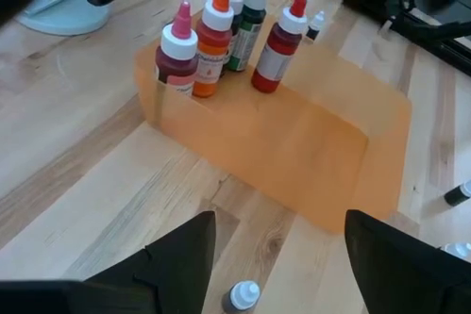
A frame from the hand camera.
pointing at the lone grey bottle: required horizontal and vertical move left 1.9 centimetres, then down 9.2 centimetres
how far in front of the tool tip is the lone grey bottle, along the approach about 6.5 centimetres
